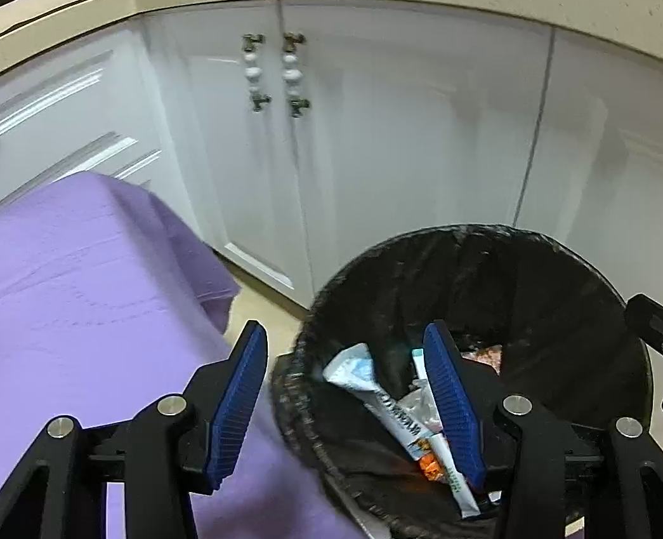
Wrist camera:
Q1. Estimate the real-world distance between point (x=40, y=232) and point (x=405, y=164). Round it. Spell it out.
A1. Forty-one centimetres.

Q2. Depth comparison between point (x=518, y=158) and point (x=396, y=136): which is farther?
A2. Point (x=396, y=136).

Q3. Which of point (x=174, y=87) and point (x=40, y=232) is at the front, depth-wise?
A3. Point (x=40, y=232).

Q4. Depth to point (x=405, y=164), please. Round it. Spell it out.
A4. Forty-seven centimetres.

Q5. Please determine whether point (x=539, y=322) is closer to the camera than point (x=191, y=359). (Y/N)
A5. N.

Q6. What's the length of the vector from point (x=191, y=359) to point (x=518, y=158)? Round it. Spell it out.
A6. Thirty-seven centimetres.

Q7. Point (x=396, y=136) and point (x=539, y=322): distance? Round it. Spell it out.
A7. Twenty-seven centimetres.

